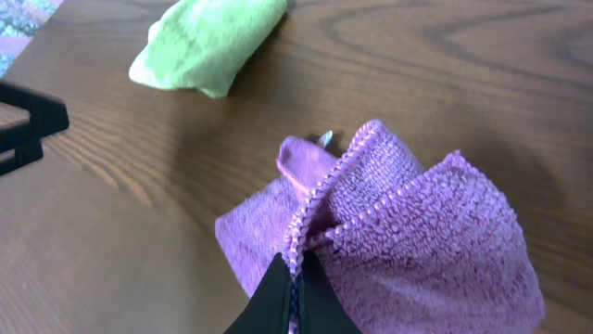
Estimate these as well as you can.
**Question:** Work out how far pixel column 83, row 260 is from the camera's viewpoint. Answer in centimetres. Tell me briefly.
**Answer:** The distance between the lens and pixel column 83, row 260 is 30.9 cm.

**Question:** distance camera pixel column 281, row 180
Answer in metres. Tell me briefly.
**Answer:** The z-distance from the camera to pixel column 281, row 180 is 0.253 m.

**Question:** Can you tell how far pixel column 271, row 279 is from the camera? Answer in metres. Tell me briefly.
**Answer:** From where the picture was taken, pixel column 271, row 279 is about 0.072 m away.

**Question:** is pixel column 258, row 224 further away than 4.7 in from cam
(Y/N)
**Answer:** Y

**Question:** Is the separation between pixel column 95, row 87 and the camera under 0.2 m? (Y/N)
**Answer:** N

